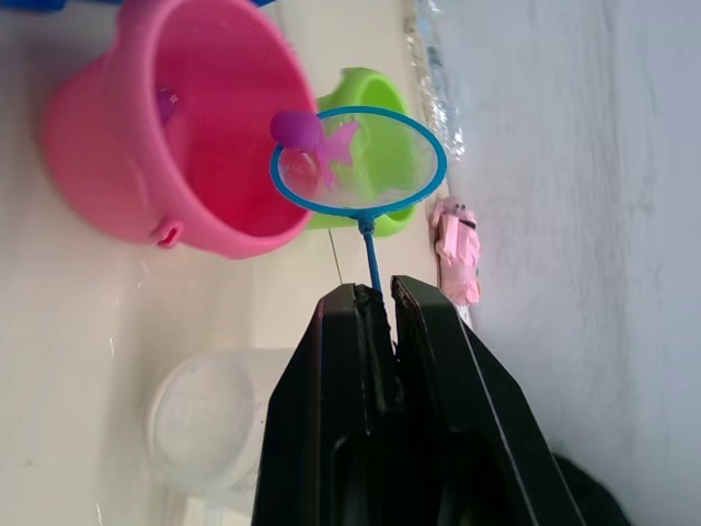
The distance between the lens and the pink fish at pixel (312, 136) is 189 millimetres.
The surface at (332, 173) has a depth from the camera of 185 millimetres.
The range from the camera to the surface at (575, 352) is 699 millimetres.
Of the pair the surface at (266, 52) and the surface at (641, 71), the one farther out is the surface at (641, 71).
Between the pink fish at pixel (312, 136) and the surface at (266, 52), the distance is 46 millimetres.
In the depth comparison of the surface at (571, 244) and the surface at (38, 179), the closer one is the surface at (38, 179).
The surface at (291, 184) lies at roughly 179 millimetres from the camera.
